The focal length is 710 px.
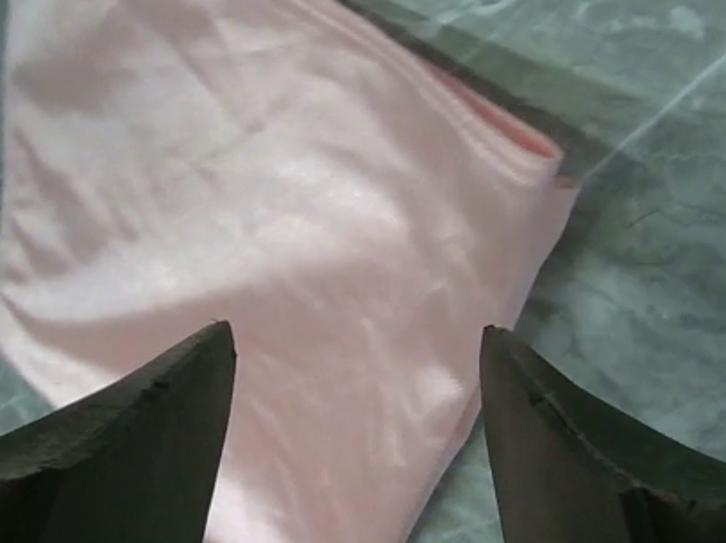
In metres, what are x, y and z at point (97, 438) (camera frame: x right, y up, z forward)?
(-0.033, -0.021, 0.088)

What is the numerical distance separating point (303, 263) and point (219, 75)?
0.071 m

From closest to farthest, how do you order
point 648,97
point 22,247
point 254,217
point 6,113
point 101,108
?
point 648,97 < point 254,217 < point 101,108 < point 6,113 < point 22,247

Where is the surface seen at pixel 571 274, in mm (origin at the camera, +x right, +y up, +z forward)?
(58, -1, 194)

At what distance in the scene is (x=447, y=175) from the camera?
8.07 inches

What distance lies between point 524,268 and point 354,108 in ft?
0.234

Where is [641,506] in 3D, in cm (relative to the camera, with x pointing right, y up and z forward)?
(2.3, -2.0, 5.9)

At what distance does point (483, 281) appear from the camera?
8.26 inches

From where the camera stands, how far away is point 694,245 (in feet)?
0.567

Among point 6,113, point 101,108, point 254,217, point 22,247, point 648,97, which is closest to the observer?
point 648,97

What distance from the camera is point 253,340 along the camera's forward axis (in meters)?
0.275

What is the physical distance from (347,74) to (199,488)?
0.135 metres

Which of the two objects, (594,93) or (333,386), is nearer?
(594,93)

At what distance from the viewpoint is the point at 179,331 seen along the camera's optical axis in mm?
301

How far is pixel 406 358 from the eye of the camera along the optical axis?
236 millimetres

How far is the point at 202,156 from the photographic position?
0.260m

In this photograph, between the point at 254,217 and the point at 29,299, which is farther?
the point at 29,299

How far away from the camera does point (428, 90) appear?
19.8 centimetres

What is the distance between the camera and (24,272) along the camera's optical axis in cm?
35.6

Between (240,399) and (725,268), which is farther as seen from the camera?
(240,399)

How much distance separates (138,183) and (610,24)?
19.3cm

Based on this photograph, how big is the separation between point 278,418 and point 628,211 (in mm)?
161

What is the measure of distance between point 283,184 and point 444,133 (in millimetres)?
66
